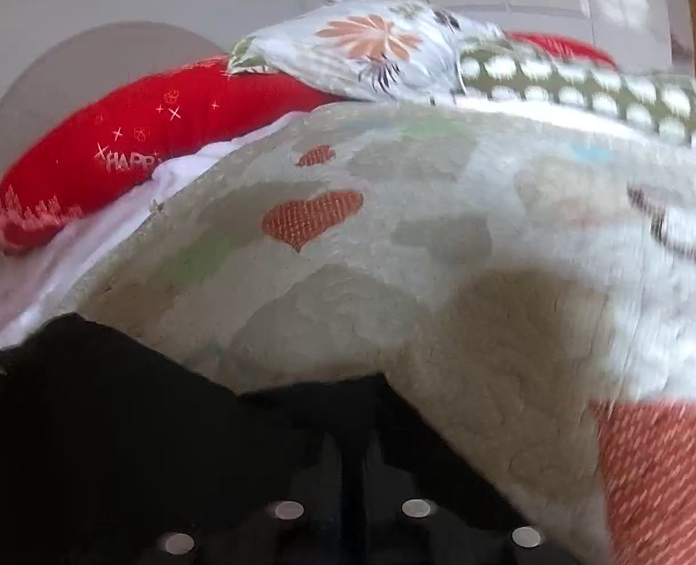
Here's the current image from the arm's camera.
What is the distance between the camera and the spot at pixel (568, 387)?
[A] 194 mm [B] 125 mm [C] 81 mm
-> [B] 125 mm
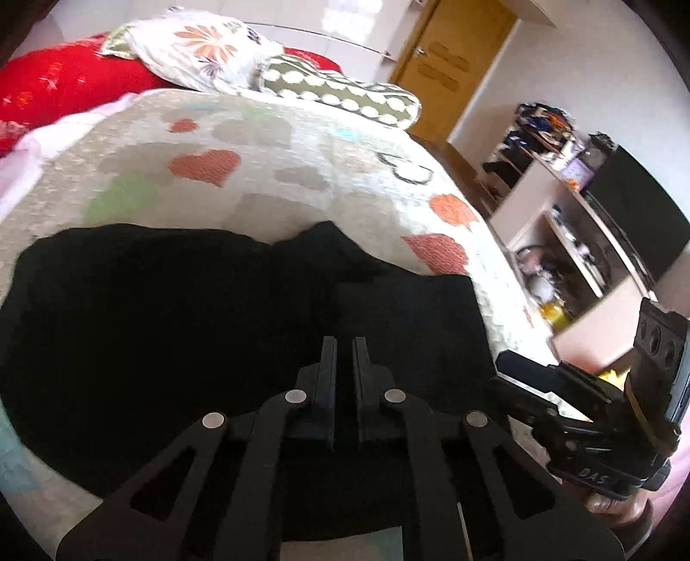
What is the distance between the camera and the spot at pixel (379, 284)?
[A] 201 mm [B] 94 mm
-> [A] 201 mm
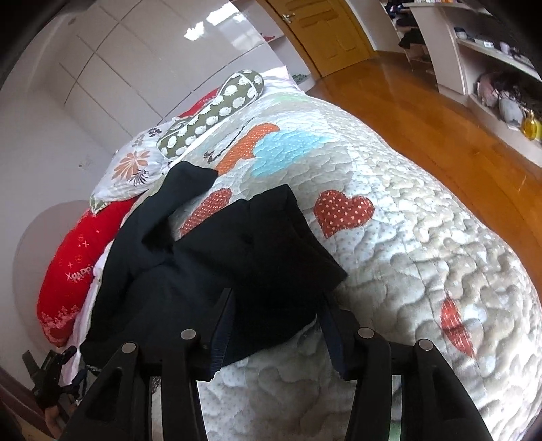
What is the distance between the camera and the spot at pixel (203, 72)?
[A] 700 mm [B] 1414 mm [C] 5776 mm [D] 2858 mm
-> [B] 1414 mm
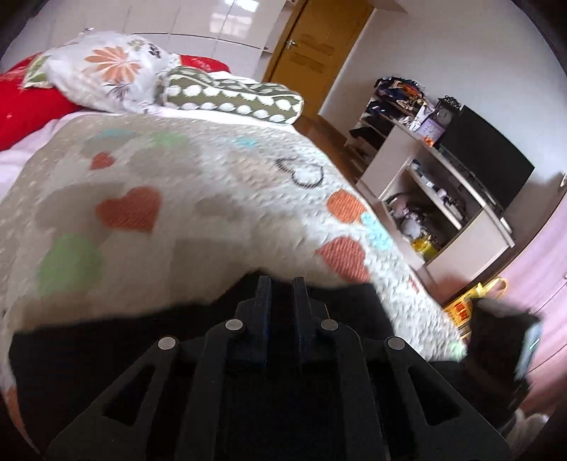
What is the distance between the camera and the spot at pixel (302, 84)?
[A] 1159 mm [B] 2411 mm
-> [B] 2411 mm
